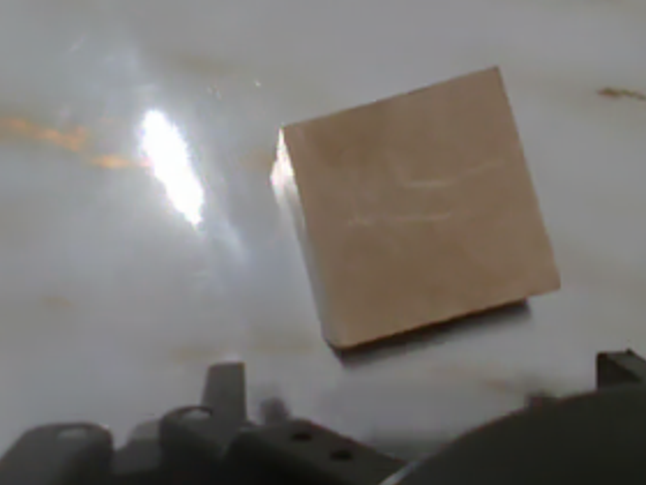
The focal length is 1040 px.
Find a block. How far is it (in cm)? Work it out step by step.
Pixel: (425, 243)
Opposite edges: (302, 241), (529, 178)
Size in the image = √((529 - 302)² + (241 - 178)²) = 236 px
Physical size ≈ 5.9 cm
Depth = focal length × physical size / size in the image = 1040 × 5.9 / 236 = 26.0 cm
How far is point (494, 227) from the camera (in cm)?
26.3
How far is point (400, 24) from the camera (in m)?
0.333
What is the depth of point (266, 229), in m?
0.324
